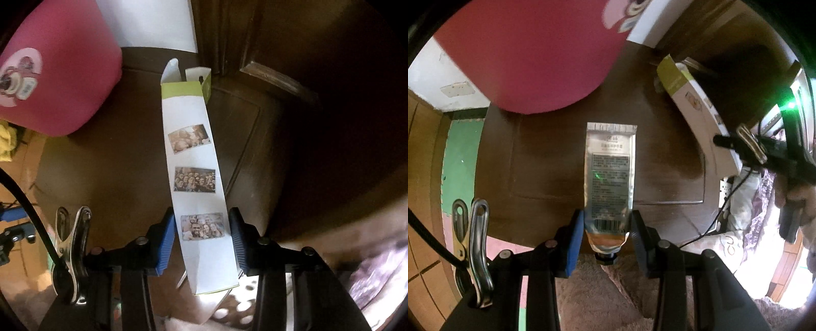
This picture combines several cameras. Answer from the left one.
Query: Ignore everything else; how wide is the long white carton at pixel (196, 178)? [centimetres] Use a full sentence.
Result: The physical width of the long white carton at pixel (196, 178) comes out to 4.0 centimetres.
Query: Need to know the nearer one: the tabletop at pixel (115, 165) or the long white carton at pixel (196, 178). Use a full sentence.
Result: The tabletop at pixel (115, 165) and the long white carton at pixel (196, 178) differ in depth, and the closer of them is the long white carton.
